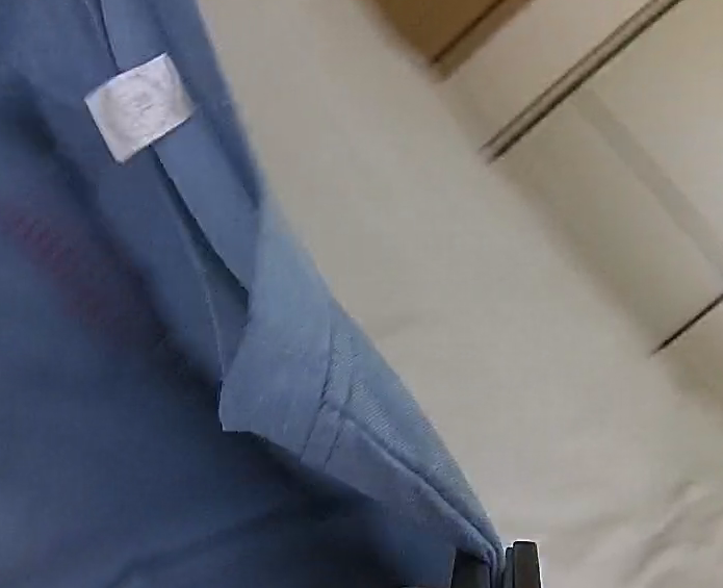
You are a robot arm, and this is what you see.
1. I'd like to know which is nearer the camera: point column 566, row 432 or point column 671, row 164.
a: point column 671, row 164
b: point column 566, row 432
b
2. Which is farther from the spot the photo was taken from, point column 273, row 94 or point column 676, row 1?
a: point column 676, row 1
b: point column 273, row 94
a
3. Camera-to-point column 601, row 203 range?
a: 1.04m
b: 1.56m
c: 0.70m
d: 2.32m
d
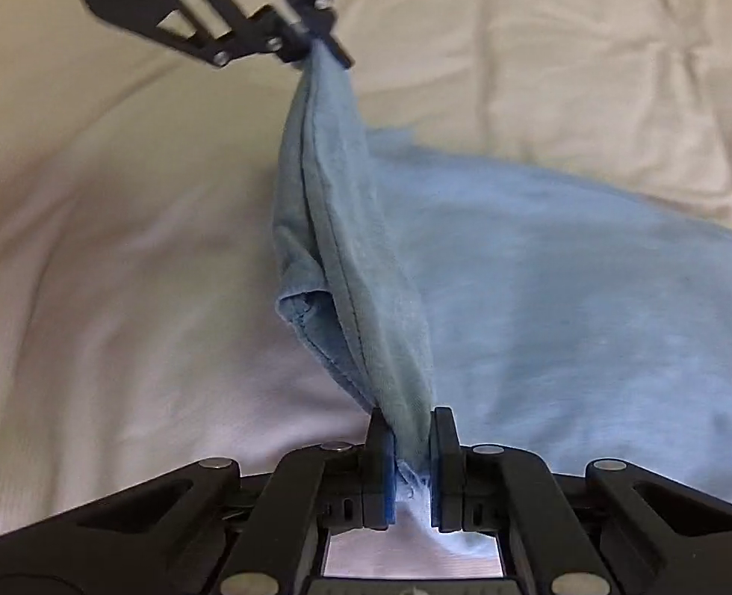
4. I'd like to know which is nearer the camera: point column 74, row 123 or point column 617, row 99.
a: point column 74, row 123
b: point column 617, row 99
a
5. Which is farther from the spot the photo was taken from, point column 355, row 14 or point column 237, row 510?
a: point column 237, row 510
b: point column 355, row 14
b
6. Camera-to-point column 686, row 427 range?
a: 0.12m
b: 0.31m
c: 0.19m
b
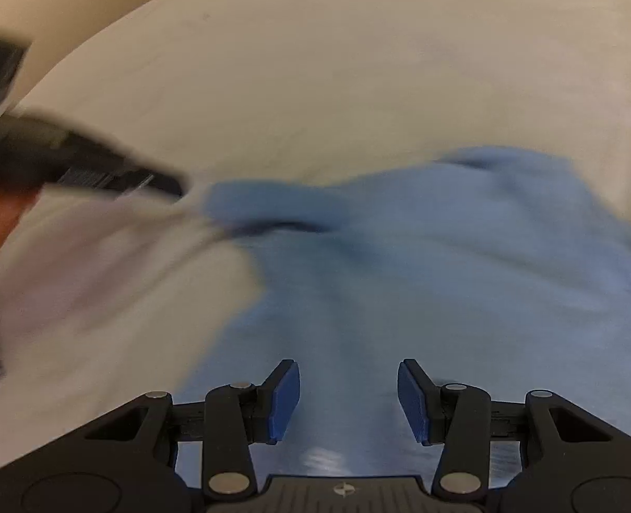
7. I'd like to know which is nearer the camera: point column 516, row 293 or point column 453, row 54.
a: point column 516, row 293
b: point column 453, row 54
a
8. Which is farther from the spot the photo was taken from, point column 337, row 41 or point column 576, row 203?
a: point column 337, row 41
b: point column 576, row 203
a
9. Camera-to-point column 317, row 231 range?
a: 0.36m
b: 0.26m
b
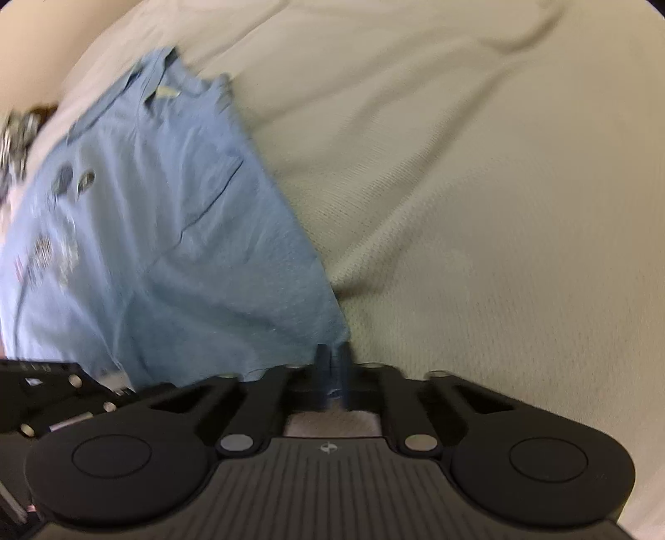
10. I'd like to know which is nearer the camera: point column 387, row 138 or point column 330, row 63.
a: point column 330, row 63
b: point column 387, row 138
b
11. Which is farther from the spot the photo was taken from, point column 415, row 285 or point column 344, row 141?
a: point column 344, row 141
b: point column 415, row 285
a
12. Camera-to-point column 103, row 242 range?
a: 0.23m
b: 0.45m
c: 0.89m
a
